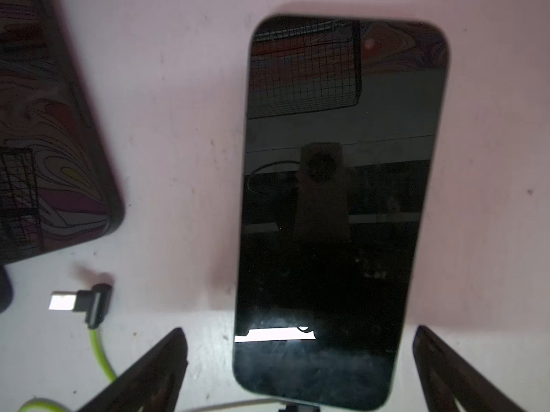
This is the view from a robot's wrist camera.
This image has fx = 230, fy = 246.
Q1. From the fingertips, how would one move along the gripper's axes to arrive at the plug located at [83, 300] (cm)? Return JSON. Count left and up and forward as positive.
A1. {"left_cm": 10.2, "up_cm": 0.3, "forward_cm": 1.5}

Q2. How far must the end effector move forward until its tips are level with the black phone located at [346, 80] (cm)? Return JSON.
A2. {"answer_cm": 4.1}

Q3. How far must I translate sideways so my jaws align with the black phone located at [346, 80] (cm)? Return JSON. Positive means left.
A3. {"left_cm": -1.7}

Q4. State the up/down offset of the black phone located at [346, 80] from the gripper's pointing line in the gripper's own frame. In cm, please. Return JSON. Use signs: + is up.
A4. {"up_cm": 8.9}

